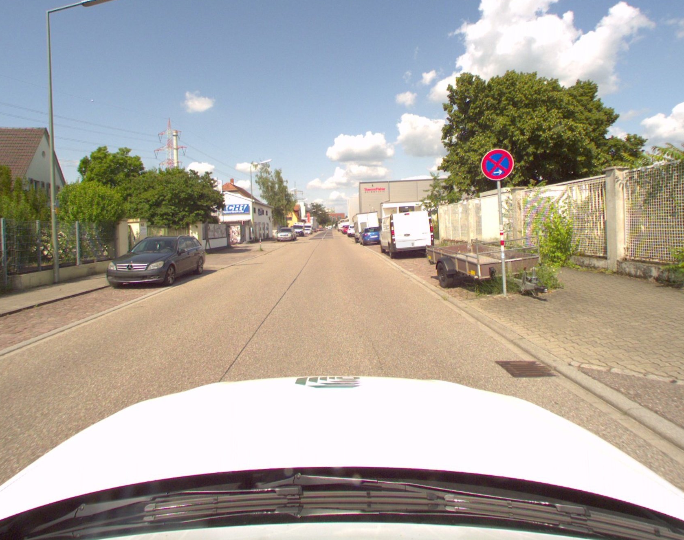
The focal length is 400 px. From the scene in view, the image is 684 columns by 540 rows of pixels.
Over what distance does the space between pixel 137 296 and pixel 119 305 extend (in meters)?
1.21

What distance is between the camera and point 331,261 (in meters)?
17.3

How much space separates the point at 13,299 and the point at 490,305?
10637 mm

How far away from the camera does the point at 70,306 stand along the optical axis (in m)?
8.58

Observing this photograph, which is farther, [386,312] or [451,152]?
[451,152]

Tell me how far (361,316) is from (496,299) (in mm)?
2557

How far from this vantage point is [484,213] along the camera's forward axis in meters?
16.8

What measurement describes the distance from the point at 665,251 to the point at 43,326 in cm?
1168

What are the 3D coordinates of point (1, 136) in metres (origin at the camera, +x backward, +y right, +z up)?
(-26.79, -25.00, 9.60)

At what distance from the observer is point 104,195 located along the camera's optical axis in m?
14.8

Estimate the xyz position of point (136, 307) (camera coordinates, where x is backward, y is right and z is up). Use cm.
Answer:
(-830, -438, -76)

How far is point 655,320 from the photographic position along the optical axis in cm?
569

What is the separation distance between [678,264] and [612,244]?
202 cm

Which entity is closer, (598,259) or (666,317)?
(666,317)

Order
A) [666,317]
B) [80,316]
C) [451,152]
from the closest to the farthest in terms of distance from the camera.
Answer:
[666,317] < [80,316] < [451,152]

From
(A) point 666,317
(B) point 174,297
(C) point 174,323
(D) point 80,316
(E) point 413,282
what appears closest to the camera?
(A) point 666,317

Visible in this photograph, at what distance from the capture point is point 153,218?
2486 centimetres

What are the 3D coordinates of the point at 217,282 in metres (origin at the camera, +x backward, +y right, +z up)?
(-11.87, -3.82, -0.34)

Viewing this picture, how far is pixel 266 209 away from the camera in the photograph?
173 feet

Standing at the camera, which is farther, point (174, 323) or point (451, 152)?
point (451, 152)

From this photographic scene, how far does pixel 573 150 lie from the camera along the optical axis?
2546cm

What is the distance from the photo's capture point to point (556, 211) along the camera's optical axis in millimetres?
11594

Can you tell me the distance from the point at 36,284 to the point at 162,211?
14.1 m
